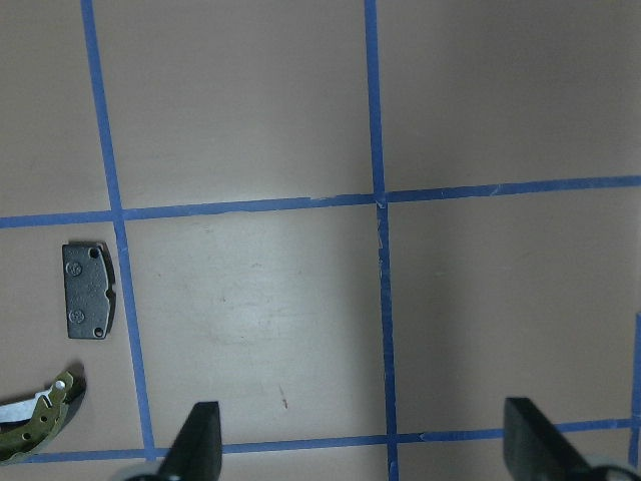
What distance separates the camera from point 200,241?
0.427 metres

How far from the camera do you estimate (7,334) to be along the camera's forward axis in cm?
44.3

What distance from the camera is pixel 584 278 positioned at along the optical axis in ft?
1.414

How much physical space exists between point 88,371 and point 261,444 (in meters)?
0.183

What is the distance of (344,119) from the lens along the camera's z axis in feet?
1.338

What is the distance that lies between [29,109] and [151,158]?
114 mm

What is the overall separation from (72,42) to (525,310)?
0.470 metres

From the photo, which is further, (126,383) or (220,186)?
(126,383)

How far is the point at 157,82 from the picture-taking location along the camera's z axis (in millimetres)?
403

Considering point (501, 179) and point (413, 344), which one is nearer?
point (501, 179)

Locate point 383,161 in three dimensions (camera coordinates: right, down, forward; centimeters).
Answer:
(5.3, -7.2, 41.4)

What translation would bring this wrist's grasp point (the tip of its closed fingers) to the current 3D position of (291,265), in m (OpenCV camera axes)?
(-0.041, -0.037, 0.270)

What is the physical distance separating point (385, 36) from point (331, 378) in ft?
1.032

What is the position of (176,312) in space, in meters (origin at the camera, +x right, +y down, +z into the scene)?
(-0.138, 0.066, 0.438)

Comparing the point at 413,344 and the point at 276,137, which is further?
the point at 413,344

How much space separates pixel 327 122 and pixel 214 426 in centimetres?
31.6

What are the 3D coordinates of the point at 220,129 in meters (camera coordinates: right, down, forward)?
(-0.090, -0.099, 0.410)

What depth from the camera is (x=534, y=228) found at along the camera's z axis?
42.3cm

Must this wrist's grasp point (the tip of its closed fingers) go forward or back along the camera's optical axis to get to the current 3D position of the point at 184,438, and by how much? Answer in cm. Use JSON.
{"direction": "back", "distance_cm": 3.9}

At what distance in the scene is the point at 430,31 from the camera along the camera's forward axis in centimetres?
39.5

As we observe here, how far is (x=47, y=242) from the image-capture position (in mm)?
427

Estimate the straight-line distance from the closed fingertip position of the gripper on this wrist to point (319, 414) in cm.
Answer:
31.5

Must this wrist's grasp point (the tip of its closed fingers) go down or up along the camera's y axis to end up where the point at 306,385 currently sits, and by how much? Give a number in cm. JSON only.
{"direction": "down", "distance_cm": 8.1}

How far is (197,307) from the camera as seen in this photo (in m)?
0.437

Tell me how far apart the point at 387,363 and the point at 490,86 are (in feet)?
0.880
